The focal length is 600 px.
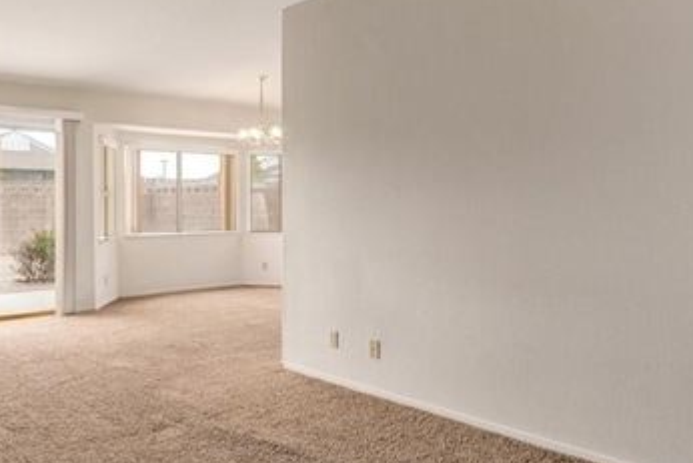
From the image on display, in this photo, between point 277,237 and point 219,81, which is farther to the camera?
point 277,237

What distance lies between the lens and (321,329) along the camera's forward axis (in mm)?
4147

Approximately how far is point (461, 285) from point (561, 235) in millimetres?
601

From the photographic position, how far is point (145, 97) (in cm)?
722

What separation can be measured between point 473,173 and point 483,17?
82 cm

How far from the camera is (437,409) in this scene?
3586 mm

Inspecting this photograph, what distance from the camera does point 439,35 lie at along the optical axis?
3444 millimetres

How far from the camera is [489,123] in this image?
130 inches

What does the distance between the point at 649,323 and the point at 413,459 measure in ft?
3.92

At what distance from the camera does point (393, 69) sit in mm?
3655

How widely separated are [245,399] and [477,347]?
140 centimetres

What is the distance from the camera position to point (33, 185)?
20.5ft

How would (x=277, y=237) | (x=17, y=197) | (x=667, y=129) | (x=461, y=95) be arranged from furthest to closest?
1. (x=277, y=237)
2. (x=17, y=197)
3. (x=461, y=95)
4. (x=667, y=129)

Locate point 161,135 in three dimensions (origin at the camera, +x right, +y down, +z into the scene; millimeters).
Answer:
(-2497, -1293, 7671)

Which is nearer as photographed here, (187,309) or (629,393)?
(629,393)

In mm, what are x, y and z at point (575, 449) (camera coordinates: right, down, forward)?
(1048, 1026, 3105)

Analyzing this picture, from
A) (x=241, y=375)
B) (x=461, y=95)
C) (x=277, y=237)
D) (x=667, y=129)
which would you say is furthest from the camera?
(x=277, y=237)

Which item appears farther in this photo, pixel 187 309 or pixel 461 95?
pixel 187 309

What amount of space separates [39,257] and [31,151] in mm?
1248

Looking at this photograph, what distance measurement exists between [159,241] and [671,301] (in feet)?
20.8

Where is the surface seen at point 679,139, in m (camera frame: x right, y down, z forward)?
(1.35, -0.39, 2.75)

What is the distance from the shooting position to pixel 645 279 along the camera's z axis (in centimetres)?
287

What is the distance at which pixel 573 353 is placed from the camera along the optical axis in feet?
10.2
